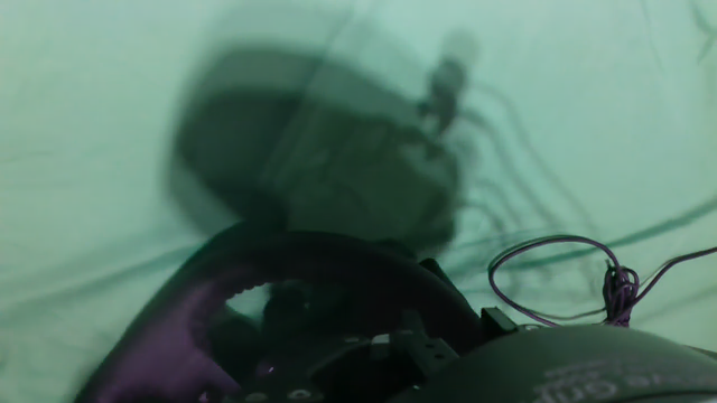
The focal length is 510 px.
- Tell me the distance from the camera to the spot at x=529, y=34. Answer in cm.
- 36.9 cm
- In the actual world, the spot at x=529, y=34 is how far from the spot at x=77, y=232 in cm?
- 35.9 cm
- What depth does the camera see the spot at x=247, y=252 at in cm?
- 29.9 cm
